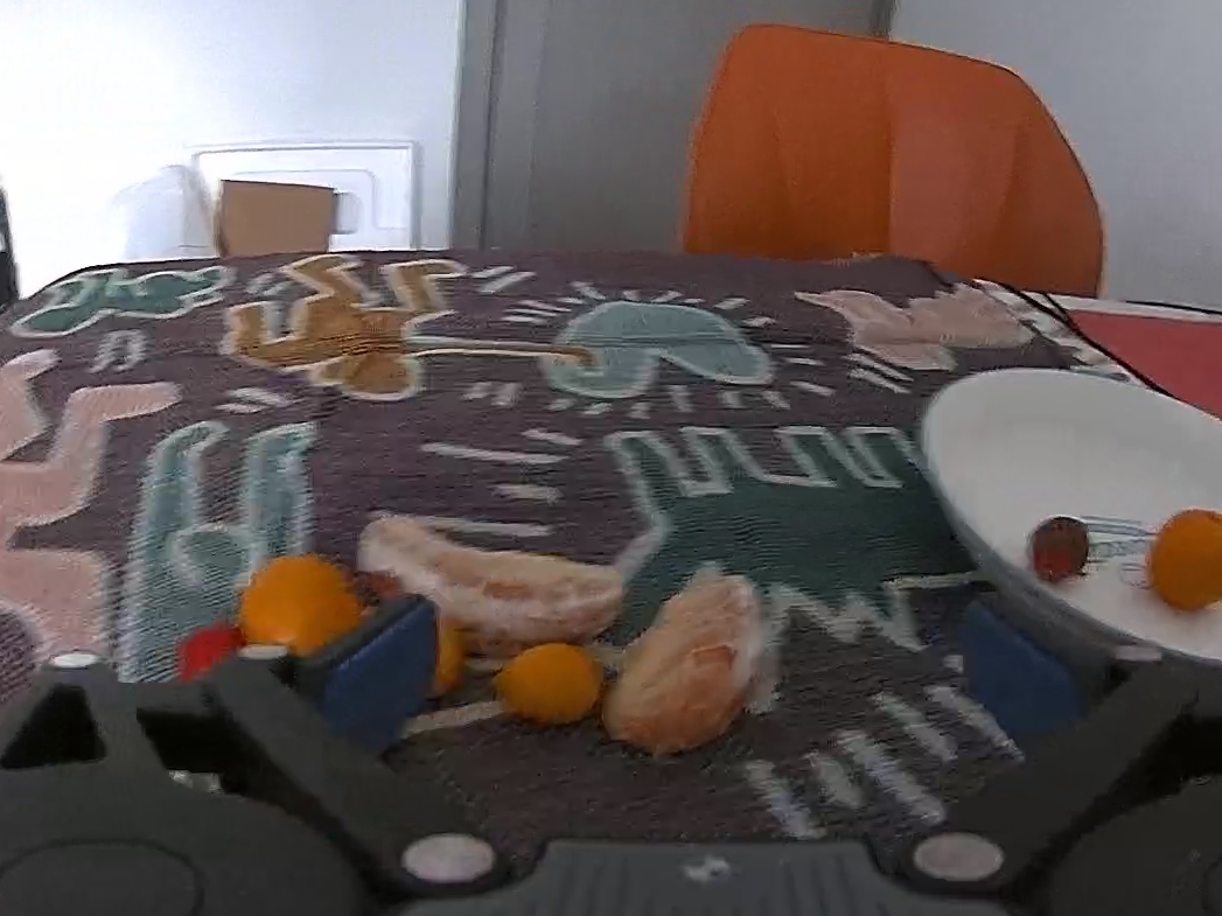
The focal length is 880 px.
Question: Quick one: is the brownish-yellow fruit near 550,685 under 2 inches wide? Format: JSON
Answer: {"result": true}

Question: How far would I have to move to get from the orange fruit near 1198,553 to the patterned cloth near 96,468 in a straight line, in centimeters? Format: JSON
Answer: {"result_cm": 42.3}

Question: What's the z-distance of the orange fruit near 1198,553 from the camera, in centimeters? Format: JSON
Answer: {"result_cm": 28.6}

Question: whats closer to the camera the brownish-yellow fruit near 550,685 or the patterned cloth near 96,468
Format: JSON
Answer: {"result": "brownish-yellow fruit"}

